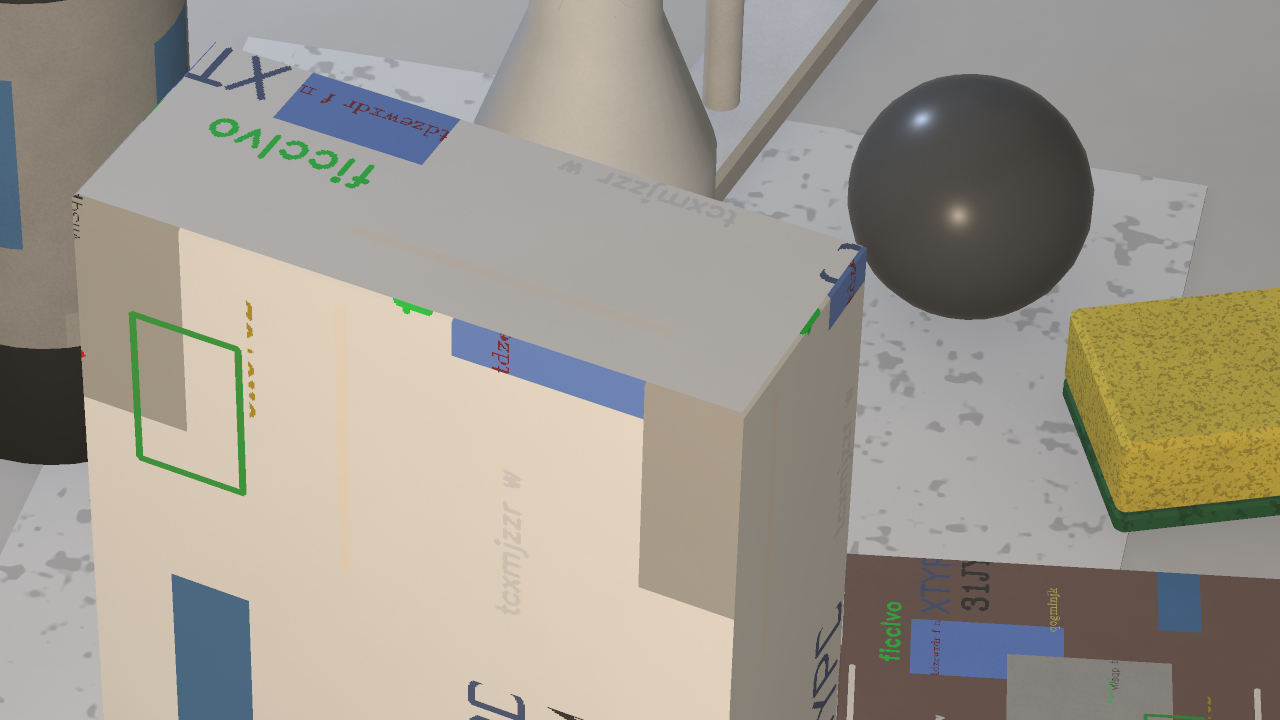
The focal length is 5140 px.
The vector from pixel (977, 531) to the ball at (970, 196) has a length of nine centimetres.
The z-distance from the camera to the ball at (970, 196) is one hundred thirty-six centimetres.
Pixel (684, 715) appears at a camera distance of one hundred eleven centimetres.
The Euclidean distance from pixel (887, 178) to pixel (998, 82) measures four centimetres.
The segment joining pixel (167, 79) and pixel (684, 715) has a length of twenty-seven centimetres.
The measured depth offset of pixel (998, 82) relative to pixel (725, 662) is twenty-nine centimetres.
